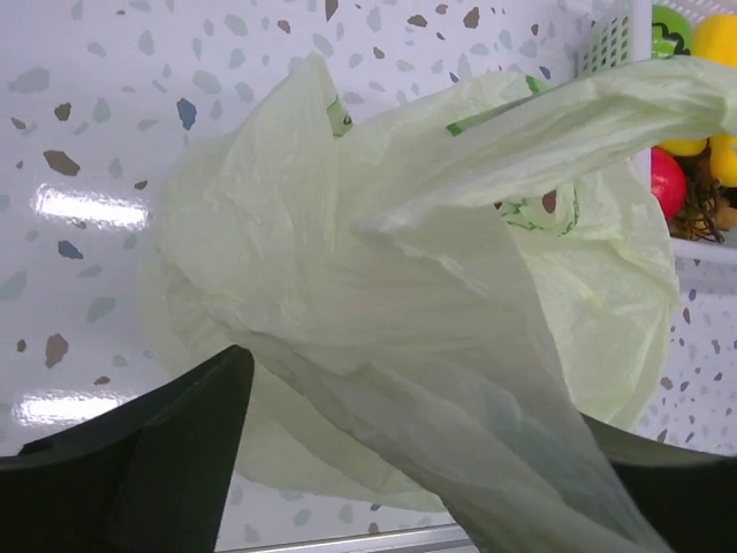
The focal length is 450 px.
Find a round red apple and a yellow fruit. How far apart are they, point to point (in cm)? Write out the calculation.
Round red apple: at (666, 173), depth ≈ 38.0 cm
Yellow fruit: at (682, 149), depth ≈ 38.7 cm
Offset across the image ≈ 3.0 cm
Depth offset = 38.7 - 38.0 = 0.7 cm
Distance = sqrt(offset across the image^2 + depth offset^2) = sqrt(3.0^2 + 0.7^2) = 3.1 cm
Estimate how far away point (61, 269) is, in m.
0.28
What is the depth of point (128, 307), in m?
0.29
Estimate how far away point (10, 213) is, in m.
0.27
